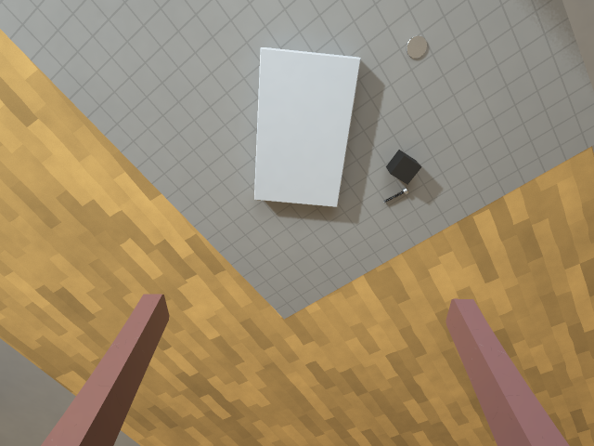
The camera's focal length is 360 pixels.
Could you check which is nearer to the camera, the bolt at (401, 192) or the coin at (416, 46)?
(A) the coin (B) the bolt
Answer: A
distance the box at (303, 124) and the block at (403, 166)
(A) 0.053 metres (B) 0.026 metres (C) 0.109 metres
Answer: C
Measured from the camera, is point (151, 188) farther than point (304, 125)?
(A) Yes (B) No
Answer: A
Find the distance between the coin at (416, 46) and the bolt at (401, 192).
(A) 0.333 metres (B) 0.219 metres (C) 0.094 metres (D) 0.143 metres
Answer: D
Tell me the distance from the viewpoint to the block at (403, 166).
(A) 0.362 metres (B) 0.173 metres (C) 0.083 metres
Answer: A
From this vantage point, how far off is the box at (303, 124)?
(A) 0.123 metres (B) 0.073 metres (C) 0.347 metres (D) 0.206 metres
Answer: C
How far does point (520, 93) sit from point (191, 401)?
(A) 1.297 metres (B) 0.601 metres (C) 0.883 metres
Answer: B
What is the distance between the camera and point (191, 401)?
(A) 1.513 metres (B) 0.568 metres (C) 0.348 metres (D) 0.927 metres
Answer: B
